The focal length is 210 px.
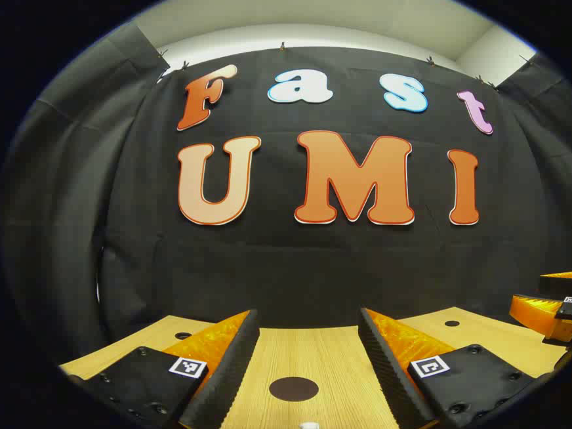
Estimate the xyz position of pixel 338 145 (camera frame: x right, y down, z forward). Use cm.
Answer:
(14.3, -22.4, 55.6)

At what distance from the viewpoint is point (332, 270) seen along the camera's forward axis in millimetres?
551

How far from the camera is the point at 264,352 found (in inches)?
15.41

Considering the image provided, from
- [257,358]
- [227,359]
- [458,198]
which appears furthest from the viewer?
[458,198]

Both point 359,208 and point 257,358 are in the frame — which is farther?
point 359,208

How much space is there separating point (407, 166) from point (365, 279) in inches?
16.12

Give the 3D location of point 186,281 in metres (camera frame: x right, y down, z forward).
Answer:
(-0.317, 0.230, 0.574)

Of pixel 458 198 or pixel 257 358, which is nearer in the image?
pixel 257 358

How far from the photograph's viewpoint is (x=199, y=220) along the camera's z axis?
22.64 inches

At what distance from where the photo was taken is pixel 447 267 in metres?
0.518

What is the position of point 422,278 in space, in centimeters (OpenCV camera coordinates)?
(42.9, 22.6, 53.2)

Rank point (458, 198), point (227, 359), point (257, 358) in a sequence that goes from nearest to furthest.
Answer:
point (227, 359) → point (257, 358) → point (458, 198)

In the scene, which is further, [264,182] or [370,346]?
[264,182]

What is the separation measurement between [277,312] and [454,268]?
600 millimetres

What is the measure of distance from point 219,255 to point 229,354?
523mm

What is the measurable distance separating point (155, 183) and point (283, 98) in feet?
1.680

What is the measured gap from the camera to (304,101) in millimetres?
572

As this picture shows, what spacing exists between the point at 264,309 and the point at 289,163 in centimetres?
48.3

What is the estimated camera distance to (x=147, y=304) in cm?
55.9

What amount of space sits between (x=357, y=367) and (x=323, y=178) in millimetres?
531

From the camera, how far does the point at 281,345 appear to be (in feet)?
1.415

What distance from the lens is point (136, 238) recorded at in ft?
1.912
